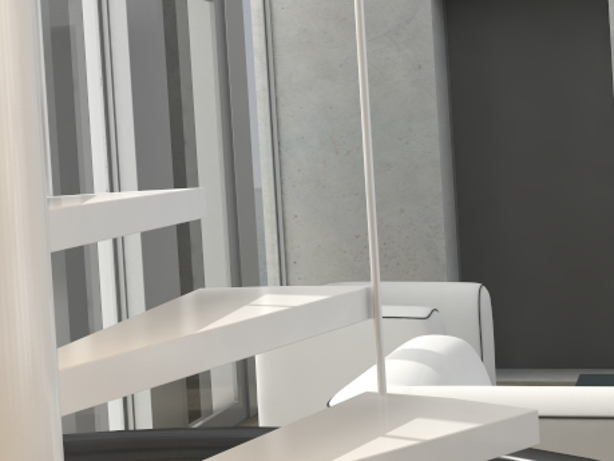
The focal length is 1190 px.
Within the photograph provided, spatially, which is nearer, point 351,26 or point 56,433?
point 56,433

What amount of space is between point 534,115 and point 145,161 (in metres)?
2.62

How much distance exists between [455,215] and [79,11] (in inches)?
113

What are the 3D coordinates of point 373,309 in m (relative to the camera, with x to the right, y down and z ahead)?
(0.12, 0.15, 2.21)

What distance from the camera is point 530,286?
21.6 feet

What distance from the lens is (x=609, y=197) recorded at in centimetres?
642

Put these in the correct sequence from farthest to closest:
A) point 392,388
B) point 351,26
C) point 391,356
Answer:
point 351,26 > point 391,356 > point 392,388

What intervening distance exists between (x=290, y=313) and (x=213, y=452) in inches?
22.4

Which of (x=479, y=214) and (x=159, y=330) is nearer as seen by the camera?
(x=159, y=330)

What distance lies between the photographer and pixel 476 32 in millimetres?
6550

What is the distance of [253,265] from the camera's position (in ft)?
19.3

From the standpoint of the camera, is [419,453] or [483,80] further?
[483,80]

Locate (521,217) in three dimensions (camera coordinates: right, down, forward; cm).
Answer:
(117, -8, 656)

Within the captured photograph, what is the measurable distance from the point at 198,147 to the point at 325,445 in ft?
11.8

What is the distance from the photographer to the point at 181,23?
5.20 meters

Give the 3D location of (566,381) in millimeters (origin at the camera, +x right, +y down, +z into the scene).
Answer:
(1335, 776, 6217)

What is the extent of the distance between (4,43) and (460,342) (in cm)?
233

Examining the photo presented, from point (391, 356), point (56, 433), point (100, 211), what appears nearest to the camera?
point (56, 433)

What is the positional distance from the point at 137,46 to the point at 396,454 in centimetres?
316

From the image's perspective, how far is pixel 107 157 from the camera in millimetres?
4644

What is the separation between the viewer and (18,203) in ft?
4.29

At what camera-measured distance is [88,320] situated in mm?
4463

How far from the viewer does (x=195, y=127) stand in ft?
17.4
